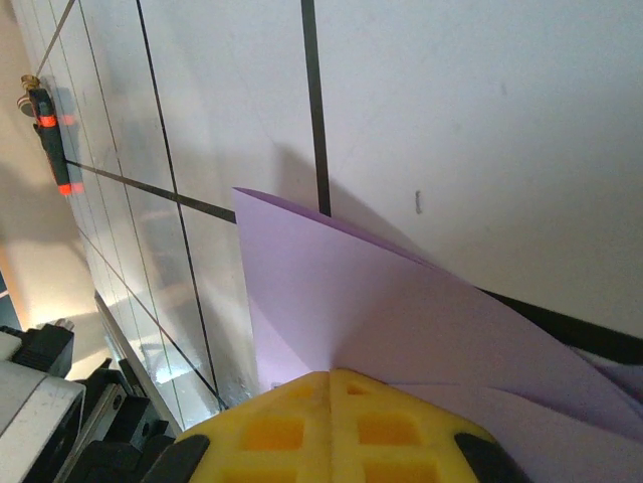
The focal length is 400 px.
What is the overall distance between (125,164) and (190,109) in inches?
4.71

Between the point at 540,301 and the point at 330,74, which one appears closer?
the point at 540,301

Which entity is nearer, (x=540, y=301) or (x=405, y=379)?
(x=540, y=301)

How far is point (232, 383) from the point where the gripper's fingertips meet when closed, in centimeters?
9.0

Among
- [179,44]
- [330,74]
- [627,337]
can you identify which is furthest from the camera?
[179,44]

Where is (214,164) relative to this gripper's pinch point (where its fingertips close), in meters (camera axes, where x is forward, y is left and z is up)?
(0.031, 0.035, 0.060)

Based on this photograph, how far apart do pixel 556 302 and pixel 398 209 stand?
1.09 inches

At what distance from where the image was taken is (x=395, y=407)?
0.235 ft

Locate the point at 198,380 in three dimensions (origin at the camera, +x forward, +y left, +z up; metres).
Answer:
(0.221, 0.069, -0.075)

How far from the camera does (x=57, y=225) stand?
0.616 m

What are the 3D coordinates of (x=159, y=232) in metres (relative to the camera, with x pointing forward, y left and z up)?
(0.203, 0.083, 0.007)

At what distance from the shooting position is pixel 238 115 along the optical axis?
4.07 inches

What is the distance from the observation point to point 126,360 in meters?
0.506

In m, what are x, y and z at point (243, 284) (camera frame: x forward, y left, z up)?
(0.131, 0.025, -0.013)

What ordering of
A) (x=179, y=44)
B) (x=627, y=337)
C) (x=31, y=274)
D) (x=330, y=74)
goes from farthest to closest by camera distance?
1. (x=31, y=274)
2. (x=179, y=44)
3. (x=330, y=74)
4. (x=627, y=337)

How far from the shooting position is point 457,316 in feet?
0.206

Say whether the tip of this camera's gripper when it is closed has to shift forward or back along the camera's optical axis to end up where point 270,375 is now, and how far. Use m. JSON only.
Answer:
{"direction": "forward", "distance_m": 0.026}

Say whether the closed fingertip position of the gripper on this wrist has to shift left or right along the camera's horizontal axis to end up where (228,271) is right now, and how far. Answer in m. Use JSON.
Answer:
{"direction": "left", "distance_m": 0.034}

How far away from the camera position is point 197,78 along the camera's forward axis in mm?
118

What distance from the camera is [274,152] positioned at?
0.094 metres

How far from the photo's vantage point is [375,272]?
0.073 meters

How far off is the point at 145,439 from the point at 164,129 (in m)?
0.140

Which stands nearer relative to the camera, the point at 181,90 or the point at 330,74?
the point at 330,74

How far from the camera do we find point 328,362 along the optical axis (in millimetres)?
94
